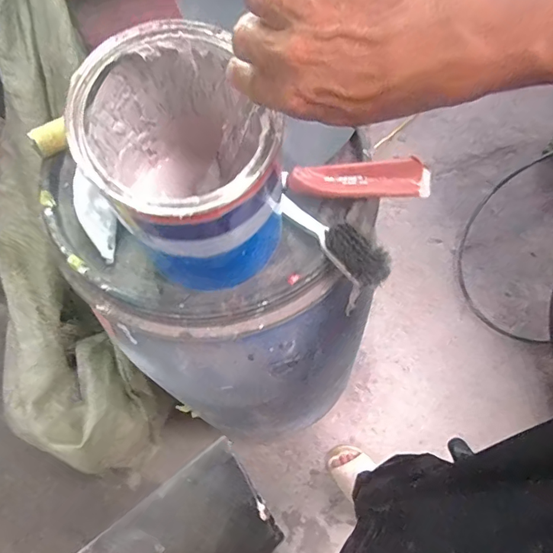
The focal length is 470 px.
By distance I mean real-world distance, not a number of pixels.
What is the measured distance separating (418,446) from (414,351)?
0.966ft

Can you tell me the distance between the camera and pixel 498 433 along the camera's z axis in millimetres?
1377

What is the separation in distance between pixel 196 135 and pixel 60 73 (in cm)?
34.9

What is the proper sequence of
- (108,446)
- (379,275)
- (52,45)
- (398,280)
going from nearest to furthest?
(379,275) < (52,45) < (108,446) < (398,280)

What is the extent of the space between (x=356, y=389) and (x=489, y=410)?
16.86 inches

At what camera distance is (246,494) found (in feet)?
1.079

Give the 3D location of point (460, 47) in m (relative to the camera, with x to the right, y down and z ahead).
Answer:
(0.096, -0.116, 0.256)

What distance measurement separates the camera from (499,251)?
63.15 inches

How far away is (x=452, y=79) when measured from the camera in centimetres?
26.7

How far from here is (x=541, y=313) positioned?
4.840ft

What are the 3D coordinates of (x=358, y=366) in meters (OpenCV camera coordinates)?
(0.261, 0.287, 1.434)

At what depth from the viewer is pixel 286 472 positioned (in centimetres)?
132.1

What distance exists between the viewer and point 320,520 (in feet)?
4.111

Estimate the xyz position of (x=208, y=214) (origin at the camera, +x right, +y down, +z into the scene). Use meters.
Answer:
(-0.049, -0.044, 0.359)

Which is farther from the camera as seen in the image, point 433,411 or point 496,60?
point 433,411

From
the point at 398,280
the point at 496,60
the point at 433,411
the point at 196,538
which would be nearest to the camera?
the point at 496,60

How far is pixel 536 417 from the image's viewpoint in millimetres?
1392

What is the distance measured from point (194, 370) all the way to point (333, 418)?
86.8 centimetres

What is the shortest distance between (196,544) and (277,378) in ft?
1.196

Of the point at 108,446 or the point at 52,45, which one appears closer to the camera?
the point at 52,45

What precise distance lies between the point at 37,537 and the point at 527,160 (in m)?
1.975

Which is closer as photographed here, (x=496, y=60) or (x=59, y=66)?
(x=496, y=60)

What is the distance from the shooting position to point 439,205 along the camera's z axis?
1.660 meters
